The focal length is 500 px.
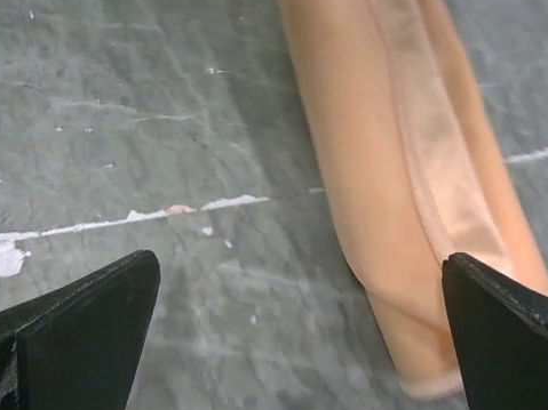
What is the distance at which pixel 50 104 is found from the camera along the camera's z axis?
0.170m

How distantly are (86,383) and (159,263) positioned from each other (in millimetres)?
70

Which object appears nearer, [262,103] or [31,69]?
[31,69]

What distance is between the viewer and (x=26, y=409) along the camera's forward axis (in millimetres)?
87

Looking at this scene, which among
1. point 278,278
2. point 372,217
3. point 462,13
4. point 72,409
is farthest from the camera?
point 462,13

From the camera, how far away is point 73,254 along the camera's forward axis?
0.554ft

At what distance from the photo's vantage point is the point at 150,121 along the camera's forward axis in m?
0.179

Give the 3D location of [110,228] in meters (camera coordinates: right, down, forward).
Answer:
(-0.054, 0.008, 0.172)

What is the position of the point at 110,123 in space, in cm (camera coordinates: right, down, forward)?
(-5.5, -2.8, 17.5)

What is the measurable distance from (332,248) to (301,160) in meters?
0.036

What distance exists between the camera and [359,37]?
0.167 metres

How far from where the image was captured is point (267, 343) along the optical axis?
0.601 ft

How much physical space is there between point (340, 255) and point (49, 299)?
110mm

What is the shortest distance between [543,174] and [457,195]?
3.16 inches

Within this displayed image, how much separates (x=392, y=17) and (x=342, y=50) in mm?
29

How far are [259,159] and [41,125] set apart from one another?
0.073m

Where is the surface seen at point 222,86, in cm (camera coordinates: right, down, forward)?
(-1.9, -4.4, 18.6)

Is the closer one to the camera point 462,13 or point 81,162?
point 81,162

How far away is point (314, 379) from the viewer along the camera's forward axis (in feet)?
0.613

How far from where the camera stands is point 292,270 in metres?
0.188

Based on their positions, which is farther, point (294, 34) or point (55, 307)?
point (294, 34)

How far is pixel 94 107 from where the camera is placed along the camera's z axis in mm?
174

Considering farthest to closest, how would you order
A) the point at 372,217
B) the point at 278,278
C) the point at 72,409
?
the point at 278,278, the point at 372,217, the point at 72,409
